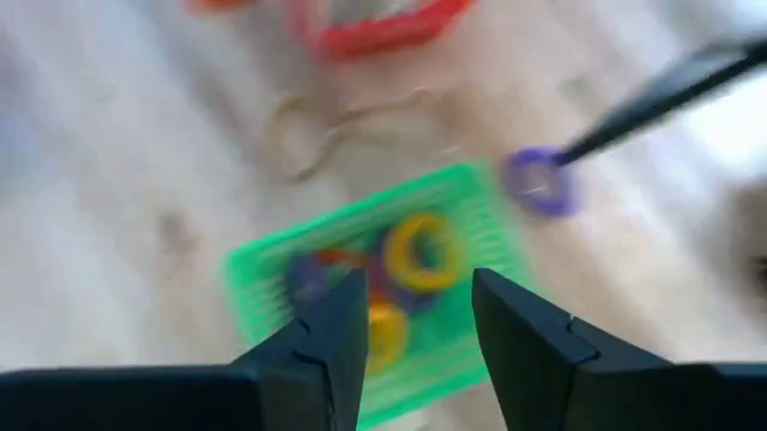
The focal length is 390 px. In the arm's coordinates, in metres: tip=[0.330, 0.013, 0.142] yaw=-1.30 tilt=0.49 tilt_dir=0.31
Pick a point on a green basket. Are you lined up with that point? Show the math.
Green basket: pixel (379, 287)
Going straight down, the gripper lands at: (412, 272)
Offset right in the picture ≈ -0.022 m
Offset up in the picture ≈ -0.011 m
Picture right, in the arm's axes = (cos(yaw), sin(yaw)) = (cos(-1.30), sin(-1.30)) = (0.267, -0.964)
Picture up, in the arm's axes = (-sin(yaw), cos(yaw)) = (0.964, 0.267)
Move = offset right × picture right + offset up × picture up = -0.022 × (0.267, -0.964) + (-0.011) × (0.964, 0.267) = (-0.016, 0.018) m
New position = tip + move = (0.330, 0.013) + (-0.016, 0.018) = (0.314, 0.031) m
Length of the move = √((-0.016)² + 0.018²) = 0.024 m
Lined up (within 0.02 m)? 0.024 ≥ 0.02, so no
